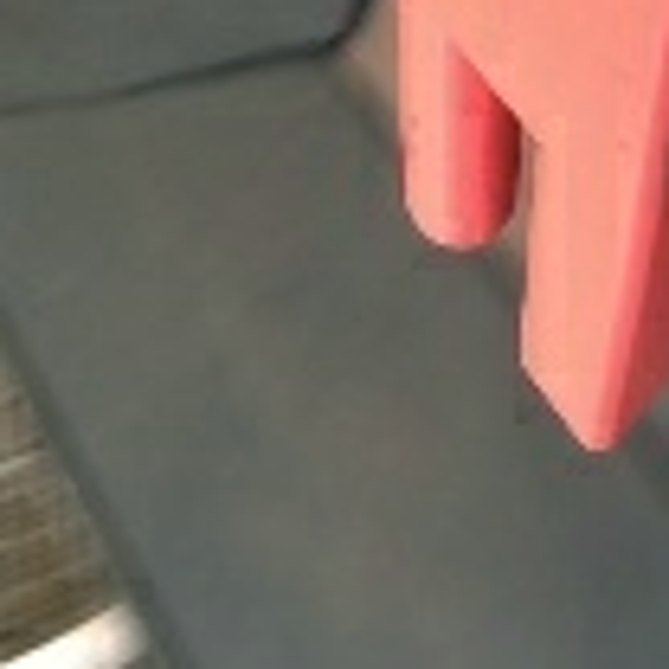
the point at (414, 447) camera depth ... 477 mm
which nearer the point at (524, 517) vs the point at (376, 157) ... The point at (524, 517)
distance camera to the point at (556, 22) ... 129 mm
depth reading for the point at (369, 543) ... 465 mm
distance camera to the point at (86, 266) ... 546 mm
